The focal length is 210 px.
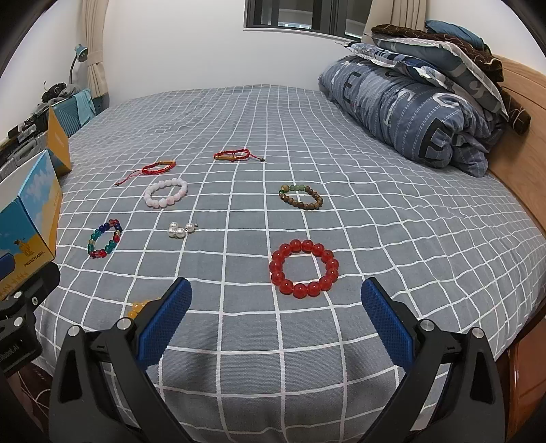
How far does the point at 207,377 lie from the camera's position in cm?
12.1

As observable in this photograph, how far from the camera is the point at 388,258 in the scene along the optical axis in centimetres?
23.0

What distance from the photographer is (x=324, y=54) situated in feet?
2.985

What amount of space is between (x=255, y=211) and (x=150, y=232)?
0.471ft

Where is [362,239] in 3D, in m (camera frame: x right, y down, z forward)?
(0.107, 0.022, 0.254)

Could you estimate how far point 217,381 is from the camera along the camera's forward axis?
12.0cm

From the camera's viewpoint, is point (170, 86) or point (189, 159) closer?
point (189, 159)

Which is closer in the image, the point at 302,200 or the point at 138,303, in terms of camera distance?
the point at 138,303

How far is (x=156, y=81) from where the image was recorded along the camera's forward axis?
916 mm

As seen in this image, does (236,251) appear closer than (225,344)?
No

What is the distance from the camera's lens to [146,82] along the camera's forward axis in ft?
2.966

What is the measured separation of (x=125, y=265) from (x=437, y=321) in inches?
13.55

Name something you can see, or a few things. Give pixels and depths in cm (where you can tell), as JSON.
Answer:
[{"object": "red bead bracelet", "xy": [304, 268]}, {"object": "bed", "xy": [375, 211], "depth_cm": 29.5}]

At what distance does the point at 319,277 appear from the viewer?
8.23 inches

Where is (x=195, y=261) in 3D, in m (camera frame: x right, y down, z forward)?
(-0.089, 0.042, 0.209)

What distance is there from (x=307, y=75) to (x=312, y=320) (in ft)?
4.178

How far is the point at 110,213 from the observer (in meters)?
0.251

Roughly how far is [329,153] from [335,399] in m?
0.465
